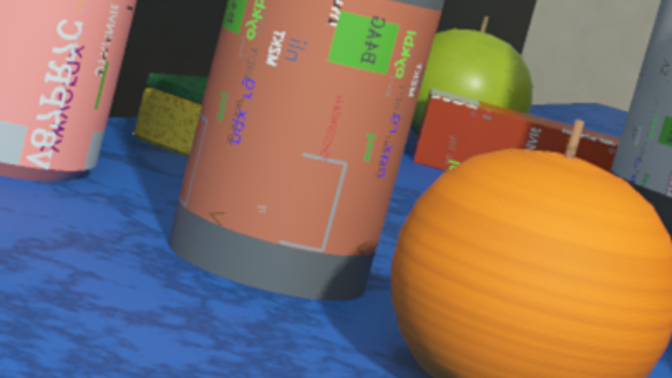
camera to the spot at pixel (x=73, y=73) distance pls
20.4 in.

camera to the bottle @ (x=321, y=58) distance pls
17.7 in.

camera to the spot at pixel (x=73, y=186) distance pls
21.1 in.

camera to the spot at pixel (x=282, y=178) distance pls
18.0 in.

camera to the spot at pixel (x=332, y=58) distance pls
17.7 in.

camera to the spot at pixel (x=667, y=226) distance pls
25.0 in.

